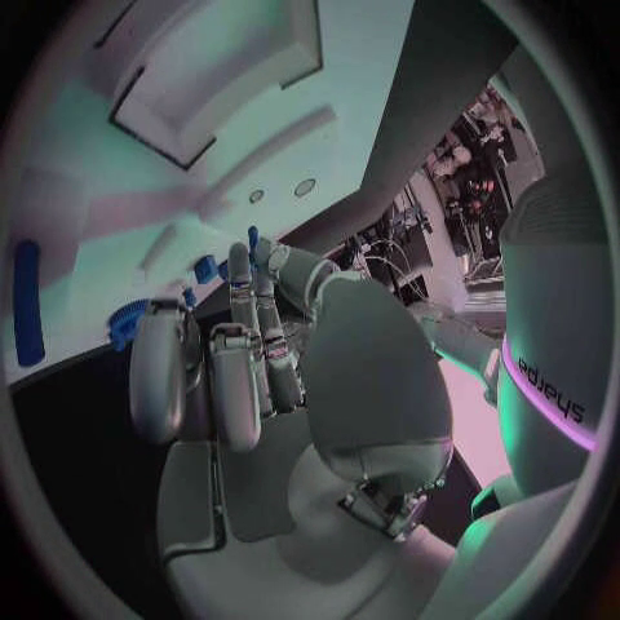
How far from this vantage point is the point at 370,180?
8.82 inches

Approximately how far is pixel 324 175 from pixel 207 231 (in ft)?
0.390

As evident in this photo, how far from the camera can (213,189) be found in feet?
0.315

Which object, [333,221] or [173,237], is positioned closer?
[173,237]

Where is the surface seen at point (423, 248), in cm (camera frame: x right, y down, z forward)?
(102.4, -42.2, 129.2)

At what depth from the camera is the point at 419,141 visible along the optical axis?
6.41 inches

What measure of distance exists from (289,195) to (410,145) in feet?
0.578

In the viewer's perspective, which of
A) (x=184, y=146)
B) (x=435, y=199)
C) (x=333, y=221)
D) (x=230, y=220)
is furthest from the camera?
(x=435, y=199)

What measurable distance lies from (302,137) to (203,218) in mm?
87

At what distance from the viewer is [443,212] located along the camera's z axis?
7.167ft

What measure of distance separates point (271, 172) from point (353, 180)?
0.137 m

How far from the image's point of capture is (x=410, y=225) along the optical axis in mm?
1298

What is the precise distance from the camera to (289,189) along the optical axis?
0.142 metres

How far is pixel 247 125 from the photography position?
0.069m

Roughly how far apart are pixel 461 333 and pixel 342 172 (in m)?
0.449

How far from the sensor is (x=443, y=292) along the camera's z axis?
2434 millimetres

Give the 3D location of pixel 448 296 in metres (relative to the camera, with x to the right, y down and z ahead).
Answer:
(2.474, -0.169, 2.422)

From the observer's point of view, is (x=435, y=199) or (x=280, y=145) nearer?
(x=280, y=145)

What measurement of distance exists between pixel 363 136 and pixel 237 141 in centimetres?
11.4

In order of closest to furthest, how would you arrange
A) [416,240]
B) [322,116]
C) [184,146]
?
[184,146] < [322,116] < [416,240]

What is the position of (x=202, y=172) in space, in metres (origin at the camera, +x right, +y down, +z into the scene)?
(-0.061, -0.064, 0.080)

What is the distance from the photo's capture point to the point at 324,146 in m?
0.114

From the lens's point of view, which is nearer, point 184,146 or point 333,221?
point 184,146
